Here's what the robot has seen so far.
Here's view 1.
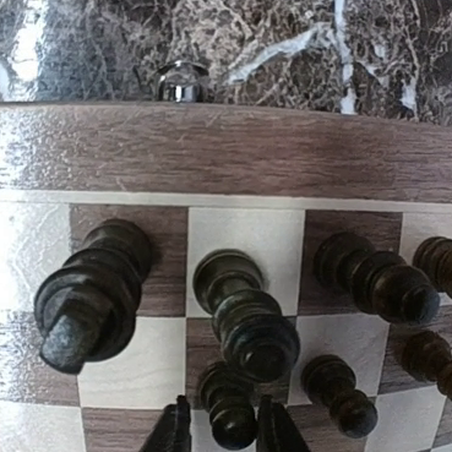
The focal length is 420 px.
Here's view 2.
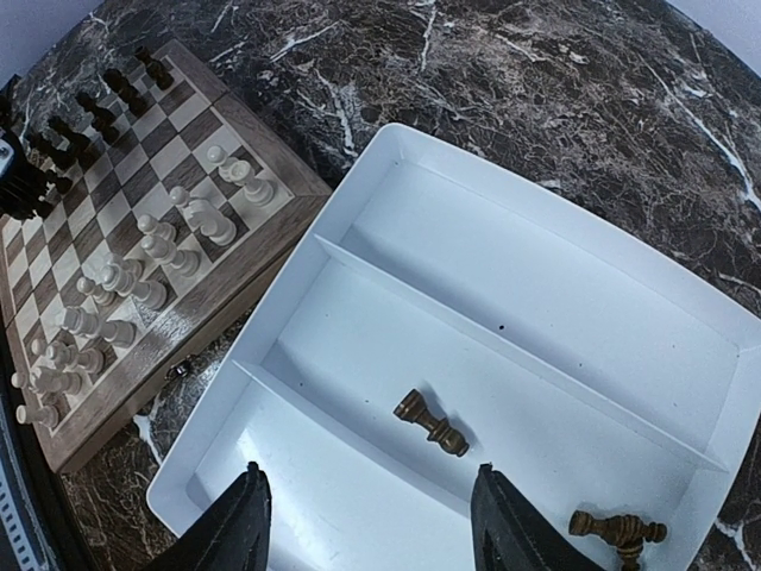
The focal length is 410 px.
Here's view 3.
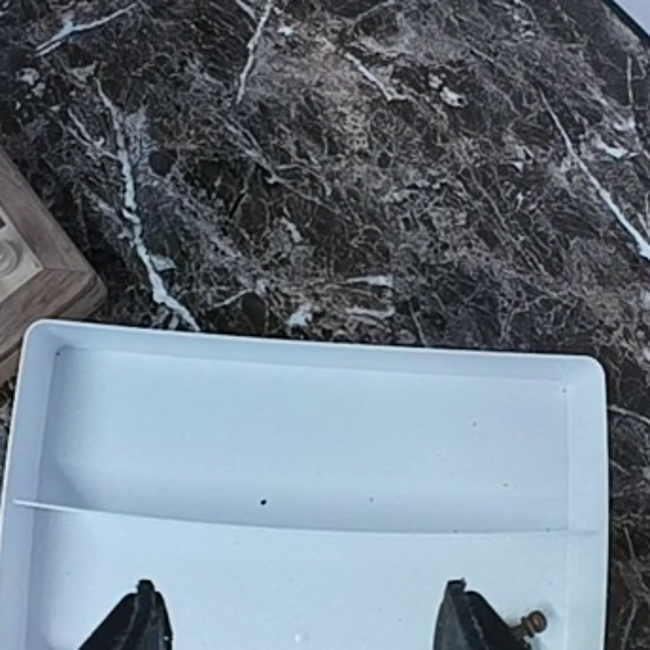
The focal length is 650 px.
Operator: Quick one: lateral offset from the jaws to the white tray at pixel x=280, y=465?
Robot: 1.0cm to the left
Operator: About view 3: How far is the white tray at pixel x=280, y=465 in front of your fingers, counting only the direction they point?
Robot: 16.7cm
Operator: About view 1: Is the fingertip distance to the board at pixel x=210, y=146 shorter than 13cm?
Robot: Yes
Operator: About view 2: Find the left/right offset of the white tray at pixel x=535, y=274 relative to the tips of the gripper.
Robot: 9.3cm to the right
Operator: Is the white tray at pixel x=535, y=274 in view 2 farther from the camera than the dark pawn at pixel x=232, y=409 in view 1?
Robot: Yes
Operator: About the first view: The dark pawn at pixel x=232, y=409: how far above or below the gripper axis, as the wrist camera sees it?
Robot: 0.9cm up
